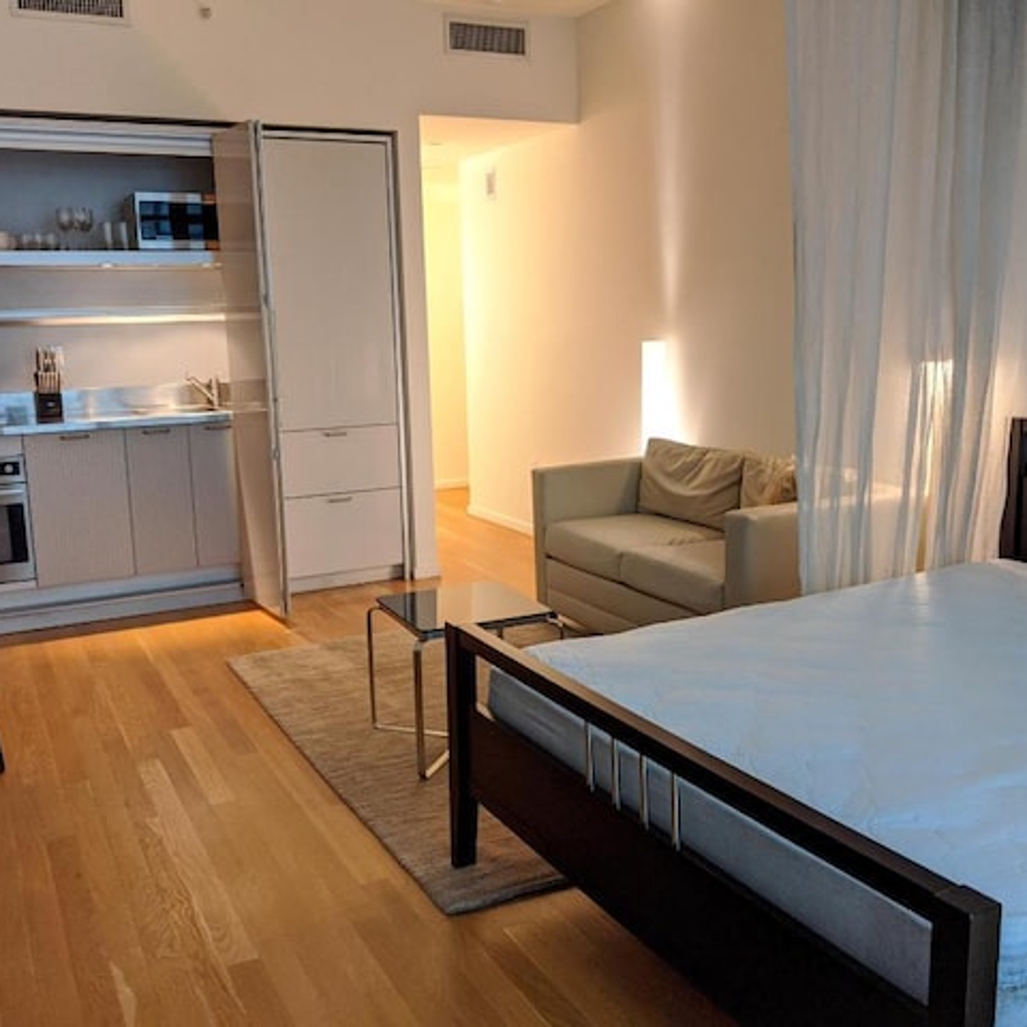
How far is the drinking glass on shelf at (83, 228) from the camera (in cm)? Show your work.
Opposite edges: (83, 207), (84, 248)
Physical size ≈ 20.3 cm
Size in the image = √((84 - 83)² + (248 - 207)²) = 41 px
Focal length ≈ 1090 px
Depth = focal length · physical size / size in the image = 1090 · 20.3 / 41 = 539.7 cm
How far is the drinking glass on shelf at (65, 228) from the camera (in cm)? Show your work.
Opposite edges: (65, 208), (63, 250)
Physical size ≈ 20.5 cm
Size in the image = √((65 - 63)² + (250 - 208)²) = 42 px
Depth = focal length · physical size / size in the image = 1090 · 20.5 / 42 = 532.0 cm
